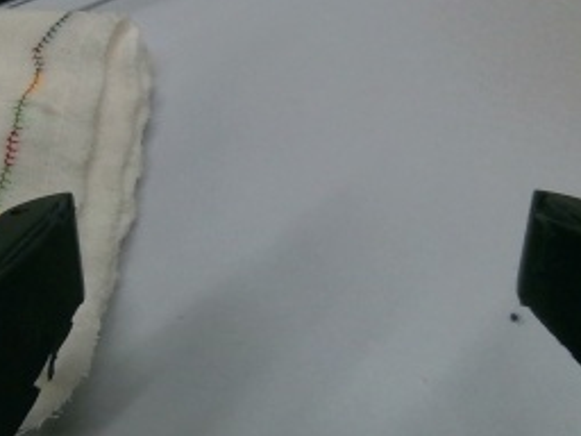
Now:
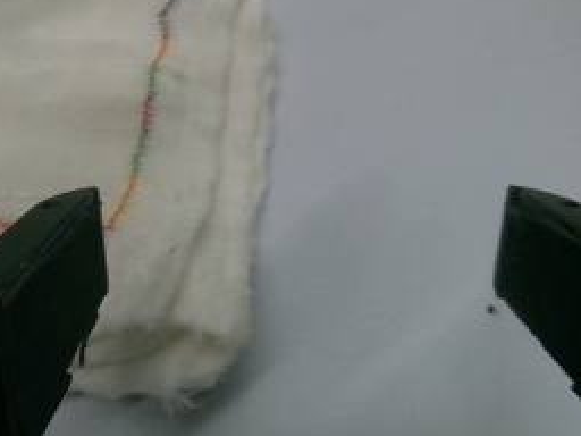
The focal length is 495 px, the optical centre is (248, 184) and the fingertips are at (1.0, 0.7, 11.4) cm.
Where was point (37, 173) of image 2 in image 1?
out of view
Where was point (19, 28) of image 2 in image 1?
out of view
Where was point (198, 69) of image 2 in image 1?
[68, 103]
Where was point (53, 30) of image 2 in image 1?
out of view
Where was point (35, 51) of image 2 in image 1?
out of view
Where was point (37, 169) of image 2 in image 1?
out of view
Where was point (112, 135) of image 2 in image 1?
out of view
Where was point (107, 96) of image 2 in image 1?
out of view
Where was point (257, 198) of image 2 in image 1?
[123, 230]
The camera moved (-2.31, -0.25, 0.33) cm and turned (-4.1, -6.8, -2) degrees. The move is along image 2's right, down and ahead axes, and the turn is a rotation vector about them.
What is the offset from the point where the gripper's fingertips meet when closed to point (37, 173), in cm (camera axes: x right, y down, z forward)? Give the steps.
Match in image 1: out of view, so can't triangulate
Depth ≈ 15.1 cm
Right of the camera = (x − centre x) × depth / focal length = (37 − 248) × 15.1 / 495 = -6.4 cm
Down from the camera = (y − centre y) × depth / focal length = (173 − 184) × 15.1 / 495 = -0.3 cm
From the fingertips = (right, down, depth) − fingertips = (-6.4, -0.3, 15.1) − (1.0, 0.7, 11.4) = (-7.4, -1.0, 3.7) cm
Between the fingers? no
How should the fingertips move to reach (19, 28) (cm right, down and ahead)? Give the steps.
Match in image 1: out of view, so can't triangulate
Depth ≈ 18.3 cm
Right of the camera = (x − centre x) × depth / focal length = (19 − 248) × 18.3 / 495 = -8.5 cm
Down from the camera = (y − centre y) × depth / focal length = (28 − 184) × 18.3 / 495 = -5.8 cm
From the fingertips = (right, down, depth) − fingertips = (-8.5, -5.8, 18.3) − (1.0, 0.7, 11.4) = (-9.5, -6.5, 6.9) cm
Between the fingers? no
